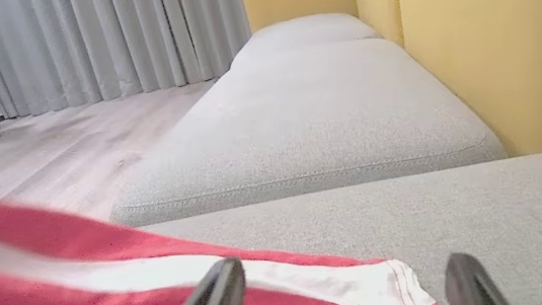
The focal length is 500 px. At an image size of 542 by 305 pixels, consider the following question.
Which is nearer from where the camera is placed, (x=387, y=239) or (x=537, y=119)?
(x=387, y=239)

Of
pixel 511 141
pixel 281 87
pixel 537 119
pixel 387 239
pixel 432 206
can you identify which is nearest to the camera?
pixel 387 239

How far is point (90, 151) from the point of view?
8.298 feet

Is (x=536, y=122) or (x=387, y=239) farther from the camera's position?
(x=536, y=122)

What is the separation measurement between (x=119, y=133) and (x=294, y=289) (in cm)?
260.8

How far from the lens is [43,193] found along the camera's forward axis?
79.99 inches

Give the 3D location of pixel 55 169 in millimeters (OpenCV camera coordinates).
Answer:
(-935, 86, 2332)

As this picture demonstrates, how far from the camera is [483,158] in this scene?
2.077ft

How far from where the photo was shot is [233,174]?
68.7cm

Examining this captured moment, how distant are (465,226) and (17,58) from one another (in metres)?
4.11

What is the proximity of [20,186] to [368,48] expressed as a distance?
1578 mm

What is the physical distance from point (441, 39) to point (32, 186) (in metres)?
1.74

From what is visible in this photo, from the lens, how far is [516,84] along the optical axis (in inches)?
26.95

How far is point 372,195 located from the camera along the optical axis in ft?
1.43

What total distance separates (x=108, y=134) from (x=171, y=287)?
2.67 meters

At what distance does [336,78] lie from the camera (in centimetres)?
103.7

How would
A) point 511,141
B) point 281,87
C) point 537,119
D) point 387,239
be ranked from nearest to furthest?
point 387,239, point 537,119, point 511,141, point 281,87

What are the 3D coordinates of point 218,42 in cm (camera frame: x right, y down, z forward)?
(-36.0, -76.8, 379.6)

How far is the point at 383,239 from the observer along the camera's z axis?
345 millimetres

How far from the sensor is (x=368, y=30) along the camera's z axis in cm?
192.8

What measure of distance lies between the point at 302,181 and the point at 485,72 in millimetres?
385

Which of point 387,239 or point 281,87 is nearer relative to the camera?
point 387,239

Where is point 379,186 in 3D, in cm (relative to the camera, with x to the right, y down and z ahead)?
(10.0, 3.1, 45.4)
